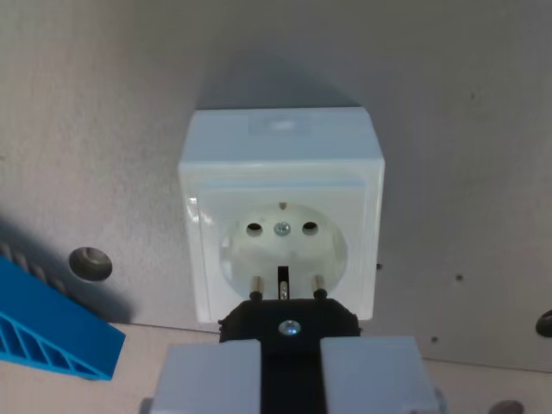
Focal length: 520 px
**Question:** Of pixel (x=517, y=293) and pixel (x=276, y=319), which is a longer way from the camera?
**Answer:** Pixel (x=517, y=293)

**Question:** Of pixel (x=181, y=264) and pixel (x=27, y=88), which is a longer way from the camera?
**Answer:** Pixel (x=181, y=264)

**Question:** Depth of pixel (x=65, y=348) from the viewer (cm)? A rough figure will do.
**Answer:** 21 centimetres

